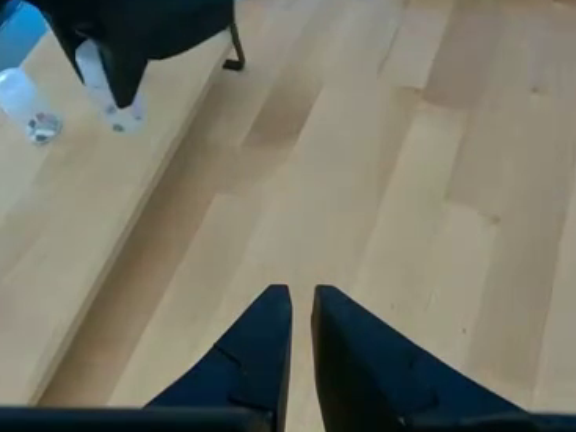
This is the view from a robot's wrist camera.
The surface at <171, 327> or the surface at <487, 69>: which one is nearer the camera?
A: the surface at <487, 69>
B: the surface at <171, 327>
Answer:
B
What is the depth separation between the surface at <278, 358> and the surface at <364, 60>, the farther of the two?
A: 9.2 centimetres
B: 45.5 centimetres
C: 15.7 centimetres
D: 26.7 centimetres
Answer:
B
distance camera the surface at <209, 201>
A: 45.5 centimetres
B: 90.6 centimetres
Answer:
A
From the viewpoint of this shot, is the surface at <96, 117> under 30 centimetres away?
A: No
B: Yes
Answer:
A
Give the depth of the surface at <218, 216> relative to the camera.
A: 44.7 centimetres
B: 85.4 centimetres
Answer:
A
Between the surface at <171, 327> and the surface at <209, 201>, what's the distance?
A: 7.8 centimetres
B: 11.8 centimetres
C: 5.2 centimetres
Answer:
B
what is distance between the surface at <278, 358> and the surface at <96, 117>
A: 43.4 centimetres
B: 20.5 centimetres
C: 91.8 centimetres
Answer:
A
